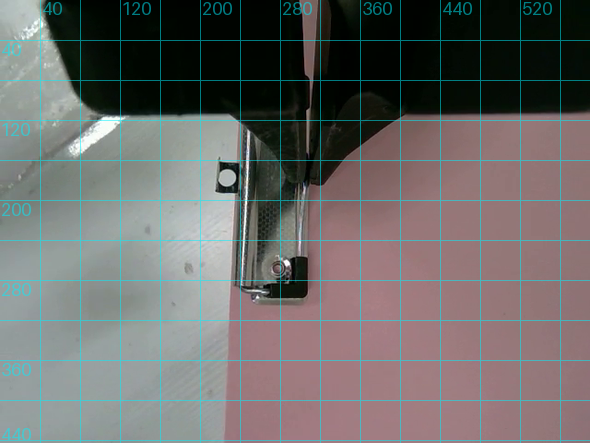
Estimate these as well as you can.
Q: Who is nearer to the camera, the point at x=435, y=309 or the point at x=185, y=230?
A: The point at x=435, y=309.
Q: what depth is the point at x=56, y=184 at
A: Approximately 30.0 centimeters.
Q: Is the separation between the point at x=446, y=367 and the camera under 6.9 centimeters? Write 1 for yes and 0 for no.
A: 0
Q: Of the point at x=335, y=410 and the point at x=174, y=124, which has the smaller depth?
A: That's the point at x=335, y=410.
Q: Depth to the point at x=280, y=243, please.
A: Around 14.1 centimeters.
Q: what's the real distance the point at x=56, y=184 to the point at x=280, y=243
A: It's about 25.4 centimeters.
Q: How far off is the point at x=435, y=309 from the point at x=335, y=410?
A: My estimate is 5.5 centimeters.
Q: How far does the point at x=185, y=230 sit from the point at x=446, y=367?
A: It comes to 19.2 centimeters.
